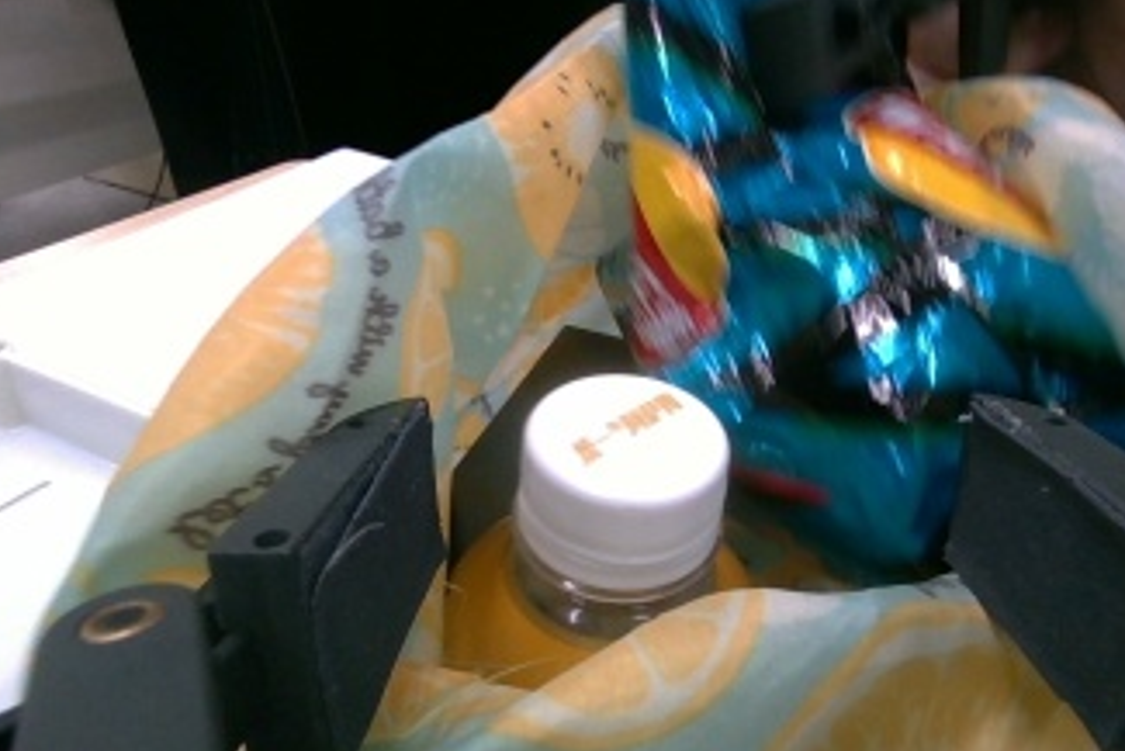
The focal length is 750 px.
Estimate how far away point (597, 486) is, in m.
0.099
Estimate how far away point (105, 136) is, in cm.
161.4
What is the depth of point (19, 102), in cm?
143.6
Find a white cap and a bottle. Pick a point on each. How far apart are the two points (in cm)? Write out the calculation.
White cap: at (624, 448), depth ≈ 10.5 cm
Bottle: at (604, 552), depth ≈ 10.1 cm
Offset across the image ≈ 1.4 cm
Depth offset = 10.5 - 10.1 = 0.4 cm
Straight-line distance = √(offset across the image² + depth offset²) = √(1.4² + 0.4²) = 1.5 cm
